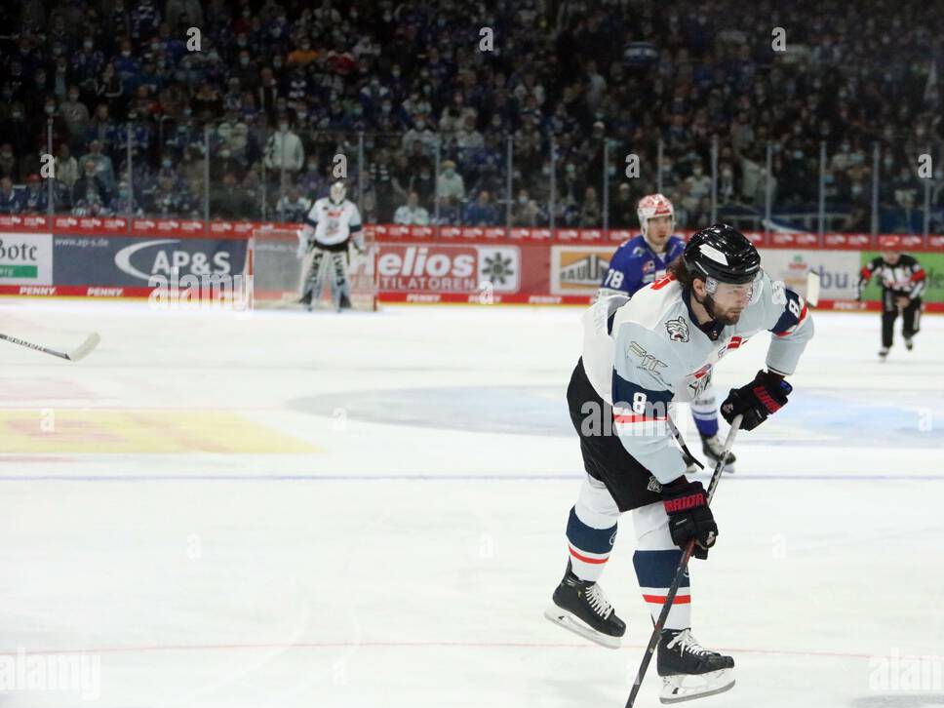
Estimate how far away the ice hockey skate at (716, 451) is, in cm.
1013.3
